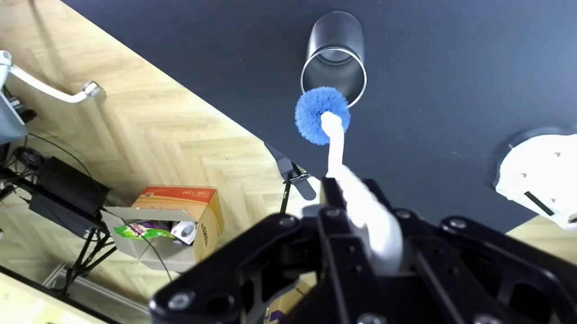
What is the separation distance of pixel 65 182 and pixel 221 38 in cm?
169.5

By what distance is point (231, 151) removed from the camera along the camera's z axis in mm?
1712

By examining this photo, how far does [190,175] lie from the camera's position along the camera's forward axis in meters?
1.84

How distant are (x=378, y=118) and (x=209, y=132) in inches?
44.55

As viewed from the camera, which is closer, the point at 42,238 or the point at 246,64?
the point at 246,64

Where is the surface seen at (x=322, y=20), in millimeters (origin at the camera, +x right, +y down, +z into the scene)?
(58, -253, 582)

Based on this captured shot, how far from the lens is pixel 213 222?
1843 mm

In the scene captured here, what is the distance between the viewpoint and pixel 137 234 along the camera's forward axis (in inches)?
65.95

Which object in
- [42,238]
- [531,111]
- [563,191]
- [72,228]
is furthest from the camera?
[42,238]

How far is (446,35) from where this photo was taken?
593 millimetres

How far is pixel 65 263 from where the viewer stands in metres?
2.58

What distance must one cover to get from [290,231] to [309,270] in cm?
2.1

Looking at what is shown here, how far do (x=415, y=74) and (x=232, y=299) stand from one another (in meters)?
0.65

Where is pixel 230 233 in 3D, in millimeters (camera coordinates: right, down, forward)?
(-370, 436, 2060)

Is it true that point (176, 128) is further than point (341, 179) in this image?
Yes

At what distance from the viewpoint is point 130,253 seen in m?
1.80

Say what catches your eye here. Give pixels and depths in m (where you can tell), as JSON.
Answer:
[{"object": "open cardboard box", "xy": [171, 225], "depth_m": 1.751}, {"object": "cup", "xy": [338, 31], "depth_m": 0.513}, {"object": "rod", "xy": [335, 149]}]

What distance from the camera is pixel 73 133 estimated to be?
1797 mm
